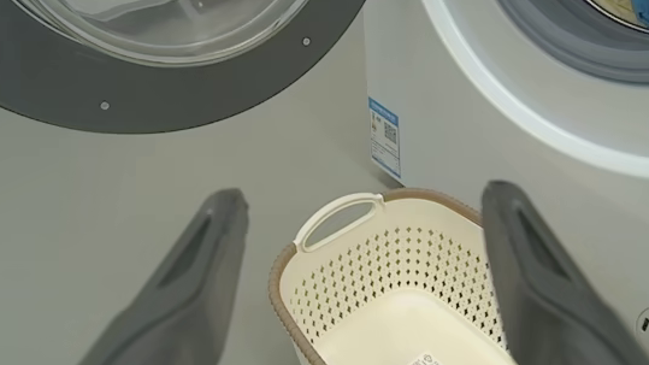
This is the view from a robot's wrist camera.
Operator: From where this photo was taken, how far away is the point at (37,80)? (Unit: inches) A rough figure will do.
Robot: Around 20in.
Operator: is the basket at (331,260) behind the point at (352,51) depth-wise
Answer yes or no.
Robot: no
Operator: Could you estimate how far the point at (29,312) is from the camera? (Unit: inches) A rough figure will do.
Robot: Looks like 30in.
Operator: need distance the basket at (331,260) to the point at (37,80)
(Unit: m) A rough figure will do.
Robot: Approximately 0.33m.
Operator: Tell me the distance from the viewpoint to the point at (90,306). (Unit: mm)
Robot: Close to 756mm.
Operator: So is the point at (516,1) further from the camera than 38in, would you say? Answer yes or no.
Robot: no
